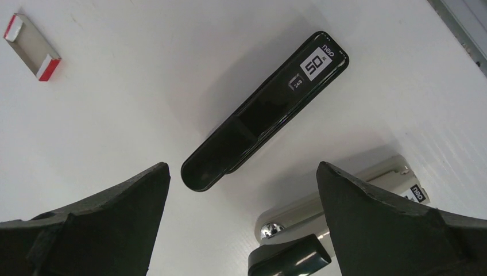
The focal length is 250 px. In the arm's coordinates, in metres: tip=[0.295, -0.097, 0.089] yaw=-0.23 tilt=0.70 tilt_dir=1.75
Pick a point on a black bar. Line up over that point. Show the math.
Black bar: at (269, 109)
Where the gripper would land: (257, 150)
Gap right in the picture ≈ 0.007 m
Gap up in the picture ≈ 0.029 m
Picture right, in the arm's axes = (cos(yaw), sin(yaw)) = (cos(-0.23), sin(-0.23)) = (0.974, -0.228)
Picture up, in the arm's axes = (-sin(yaw), cos(yaw)) = (0.228, 0.974)
Move = gap right × picture right + gap up × picture up = 0.007 × (0.974, -0.228) + 0.029 × (0.228, 0.974) = (0.013, 0.027) m
Target = tip + move = (0.295, -0.097) + (0.013, 0.027) = (0.308, -0.070) m
Distance to move = √(0.013² + 0.027²) = 0.030 m
Lined up to begin with (within 0.02 m)? 0.030 ≥ 0.02, so no
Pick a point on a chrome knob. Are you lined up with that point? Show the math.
Chrome knob: at (269, 230)
Where the gripper would land: (257, 150)
Gap right in the picture ≈ 0.003 m
Gap up in the picture ≈ -0.092 m
Picture right, in the arm's axes = (cos(yaw), sin(yaw)) = (cos(-0.23), sin(-0.23)) = (0.974, -0.228)
Picture up, in the arm's axes = (-sin(yaw), cos(yaw)) = (0.228, 0.974)
Move = gap right × picture right + gap up × picture up = 0.003 × (0.974, -0.228) + (-0.092) × (0.228, 0.974) = (-0.018, -0.090) m
Target = tip + move = (0.295, -0.097) + (-0.018, -0.090) = (0.277, -0.187) m
Distance to move = √((-0.018)² + (-0.090)²) = 0.092 m
Lined up (within 0.02 m)? 0.092 ≥ 0.02, so no
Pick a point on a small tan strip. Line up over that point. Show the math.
Small tan strip: at (31, 46)
Where the gripper would land: (257, 150)
Gap right in the picture ≈ -0.283 m
Gap up in the picture ≈ 0.085 m
Picture right, in the arm's axes = (cos(yaw), sin(yaw)) = (cos(-0.23), sin(-0.23)) = (0.974, -0.228)
Picture up, in the arm's axes = (-sin(yaw), cos(yaw)) = (0.228, 0.974)
Move = gap right × picture right + gap up × picture up = -0.283 × (0.974, -0.228) + 0.085 × (0.228, 0.974) = (-0.256, 0.147) m
Target = tip + move = (0.295, -0.097) + (-0.256, 0.147) = (0.039, 0.050) m
Distance to move = √((-0.256)² + 0.147²) = 0.295 m
Lined up to begin with (within 0.02 m)? 0.295 ≥ 0.02, so no
